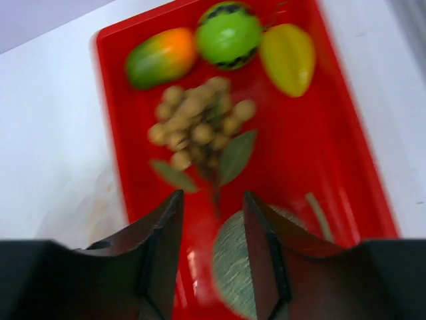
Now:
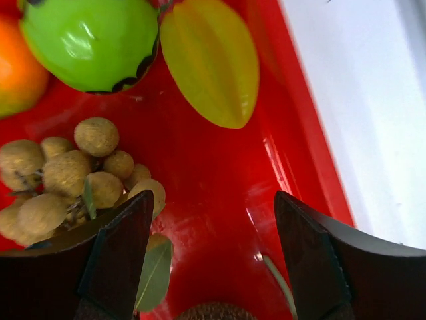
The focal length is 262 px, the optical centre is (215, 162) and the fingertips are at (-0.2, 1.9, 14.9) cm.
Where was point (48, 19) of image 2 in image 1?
[215, 24]
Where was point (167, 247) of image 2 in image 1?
[251, 136]
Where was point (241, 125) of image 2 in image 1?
[298, 94]
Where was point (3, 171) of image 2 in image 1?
[162, 101]
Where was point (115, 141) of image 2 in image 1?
[228, 89]
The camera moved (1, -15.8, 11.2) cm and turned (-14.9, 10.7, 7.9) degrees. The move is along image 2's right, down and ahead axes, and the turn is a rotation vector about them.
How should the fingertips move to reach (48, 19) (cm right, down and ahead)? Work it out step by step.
Match in image 1: (215, 24)
Lens distortion: small
With the camera's turn undone = (215, 24) rotated by (14.9, -10.7, -7.9) degrees = (131, -80)
Shift in y = -80 − 19 = -99 px
Pixels from centre = -80 − 162 = -242 px
Depth = (focal length × move down − pixels from centre × move ahead) ÷ shift = (262 × (-15.8) − (-242) × 11.2) ÷ (-99) = (-4139.6 − (-2710.4)) ÷ (-99) = -1429.2 ÷ (-99) = 14.4 cm
Right of the camera ≈ -9.4 cm
Down from the camera ≈ -8.0 cm
From the fingertips = (right, down, depth) − fingertips = (-9.4, -8.0, 14.4) − (-0.2, 1.9, 14.9) = (-9.2, -9.9, -0.5) cm
Would the fingertips close on that exact spot? no
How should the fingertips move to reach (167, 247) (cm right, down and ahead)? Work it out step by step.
Match in image 1: (251, 136)
Lens distortion: small
With the camera's turn undone = (251, 136) rotated by (14.9, -10.7, -7.9) degrees = (193, 63)
Shift in y = 63 − 247 = -184 px
Pixels from centre = 63 − 162 = -99 px
Depth = (focal length × move down − pixels from centre × move ahead) ÷ shift = (262 × (-15.8) − (-99) × 11.2) ÷ (-184) = (-4139.6 − (-1108.8)) ÷ (-184) = -3030.8 ÷ (-184) = 16.5 cm
Right of the camera = (x − centre x) × depth ÷ focal length = (167 − 215) × 16.5 ÷ 262 = -3.0 cm
Down from the camera = (y − centre y) × depth ÷ focal length = (247 − 162) × 16.5 ÷ 262 = 5.4 cm
From the fingertips = (right, down, depth) − fingertips = (-3.0, 5.4, 16.5) − (-0.2, 1.9, 14.9) = (-2.8, 3.5, 1.6) cm
Would the fingertips close on that exact spot? no
